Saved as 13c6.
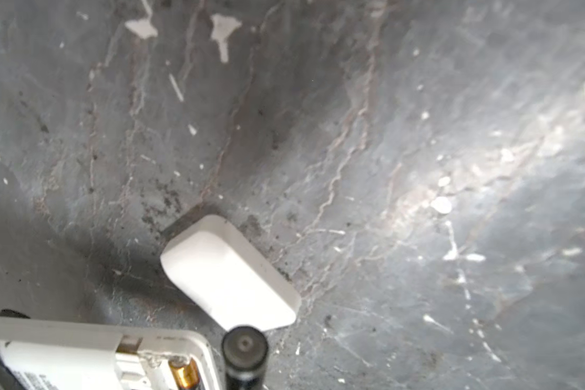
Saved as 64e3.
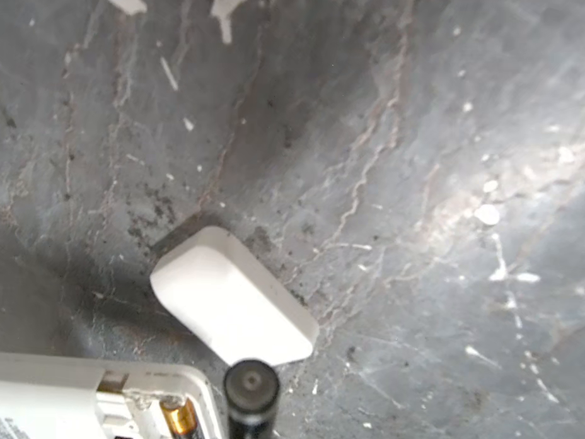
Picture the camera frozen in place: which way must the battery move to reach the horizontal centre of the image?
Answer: right
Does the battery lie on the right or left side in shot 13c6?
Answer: left
